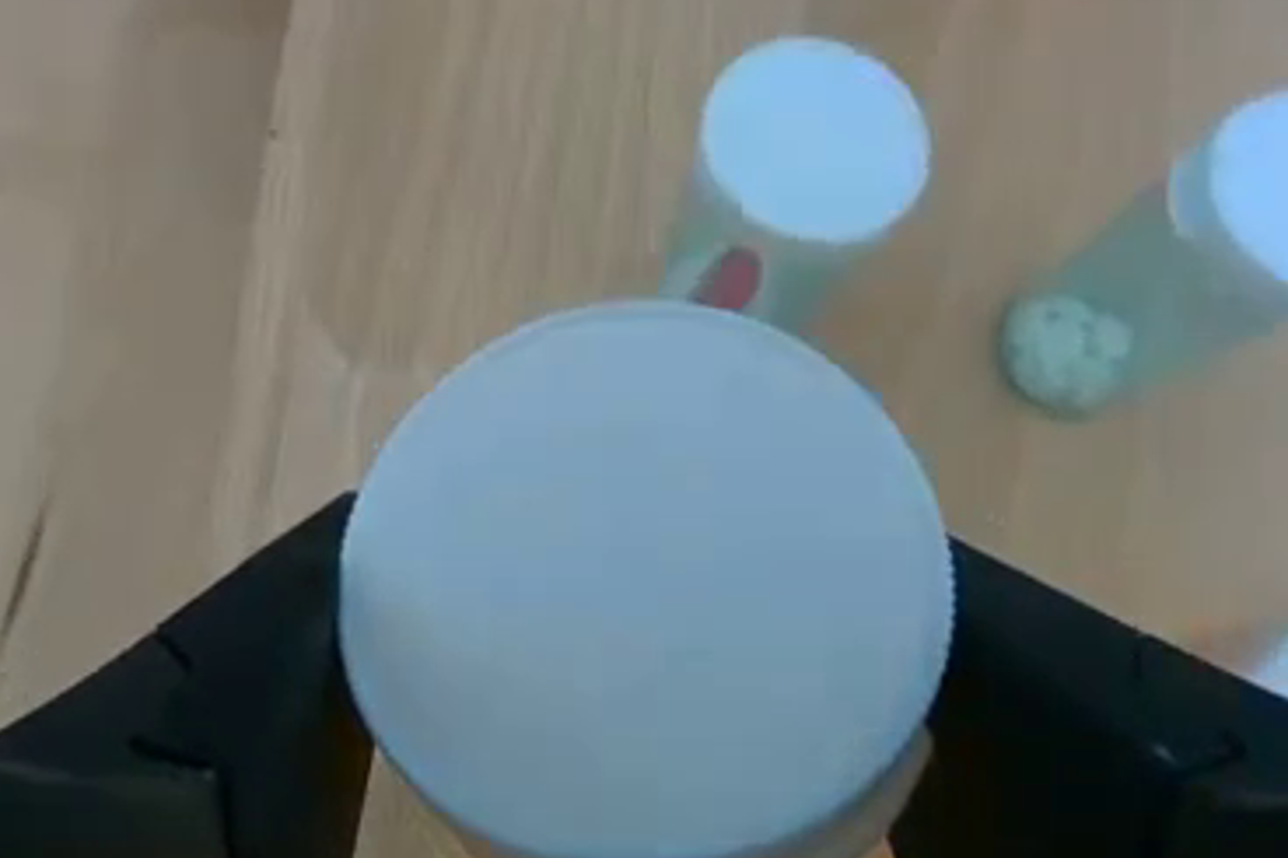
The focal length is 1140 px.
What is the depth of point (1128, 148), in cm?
19.9
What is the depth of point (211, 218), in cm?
24.0
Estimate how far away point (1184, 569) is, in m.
0.178
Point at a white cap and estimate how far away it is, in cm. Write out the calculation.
Pixel: (813, 120)
Edges: (701, 119), (929, 160)
Apparent size = sqrt((929 - 701)**2 + (160 - 119)**2) = 232 px
Actual size ~ 2.6 cm
Distance = focal length * actual size / apparent size = 1140 * 2.6 / 232 = 12.8 cm
